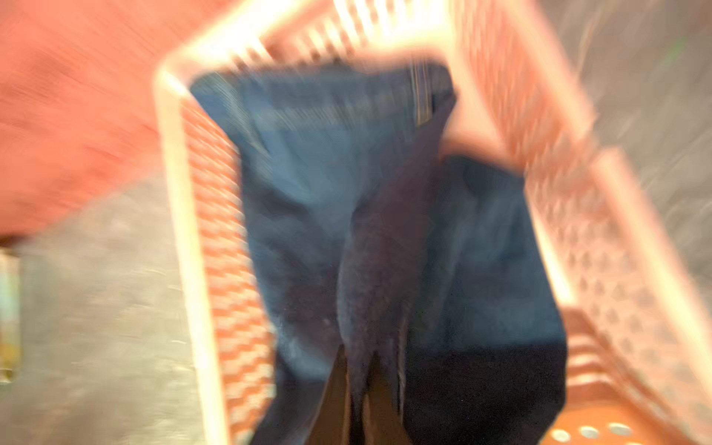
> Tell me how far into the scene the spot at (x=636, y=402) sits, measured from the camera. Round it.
15 cm
